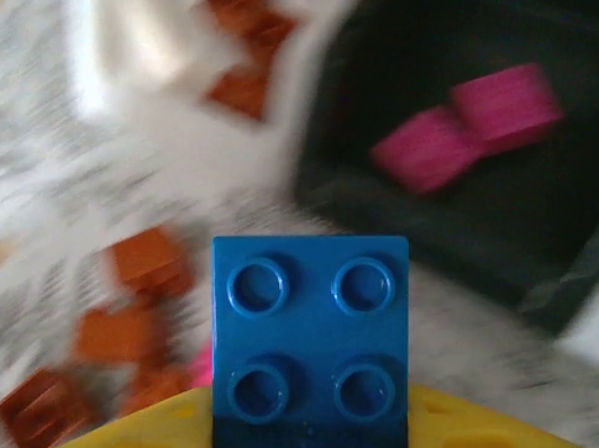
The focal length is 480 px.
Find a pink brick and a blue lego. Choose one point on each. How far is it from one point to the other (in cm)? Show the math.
Pink brick: at (510, 106), depth: about 21.5 cm
Blue lego: at (310, 310), depth: about 7.8 cm
Offset across the image: about 11.5 cm
Depth offset = 21.5 - 7.8 = 13.7 cm
Straight-line distance = sqrt(offset across the image^2 + depth offset^2) = sqrt(11.5^2 + 13.7^2) = 17.9 cm
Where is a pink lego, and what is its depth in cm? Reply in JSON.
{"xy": [203, 364], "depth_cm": 18.7}
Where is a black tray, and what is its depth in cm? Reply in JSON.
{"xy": [463, 6], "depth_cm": 26.0}
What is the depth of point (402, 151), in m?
0.214
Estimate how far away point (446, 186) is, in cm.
21.5
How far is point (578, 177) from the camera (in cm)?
21.8
